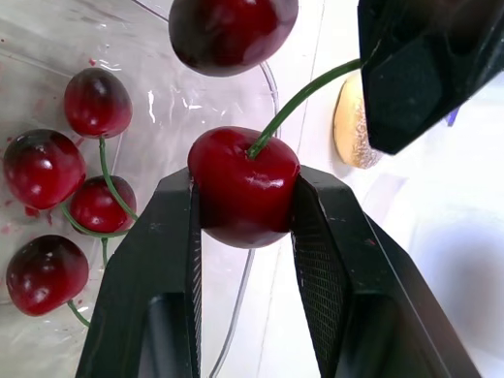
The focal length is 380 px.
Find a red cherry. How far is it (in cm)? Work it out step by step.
Position in the image: (244, 193)
Edge pixels: (229, 244), (249, 130)
Size in pixels = sqrt((249 - 229)**2 + (244 - 130)**2) = 116 px
Actual size ~ 2.8 cm
Depth = focal length * actual size / size in pixels = 380 * 2.8 / 116 = 9.2 cm
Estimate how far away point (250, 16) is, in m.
0.089
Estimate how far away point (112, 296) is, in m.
0.059
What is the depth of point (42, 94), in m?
0.152
